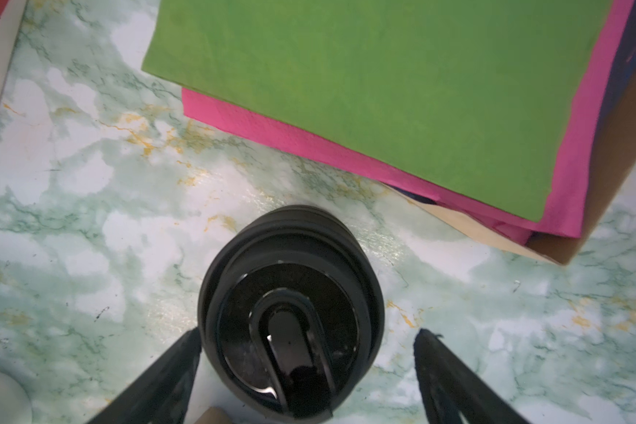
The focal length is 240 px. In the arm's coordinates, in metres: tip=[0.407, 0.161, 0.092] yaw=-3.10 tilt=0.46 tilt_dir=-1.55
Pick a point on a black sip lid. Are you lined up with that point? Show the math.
Black sip lid: at (292, 302)
Going straight down, the gripper lands at: (303, 330)
Offset right in the picture ≈ -0.004 m
Offset up in the picture ≈ 0.011 m
Picture right, in the arm's axes = (cos(yaw), sin(yaw)) = (cos(-3.10), sin(-3.10)) = (-0.999, -0.042)
Picture up, in the arm's axes = (-sin(yaw), cos(yaw)) = (0.042, -0.999)
Move = offset right × picture right + offset up × picture up = -0.004 × (-0.999, -0.042) + 0.011 × (0.042, -0.999) = (0.004, -0.011) m
Goal = tip + move = (0.407, 0.161) + (0.004, -0.011) = (0.411, 0.150) m
Distance to move = √(0.004² + (-0.011)²) = 0.012 m
Lined up (within 0.02 m)? 0.012 < 0.02, so yes
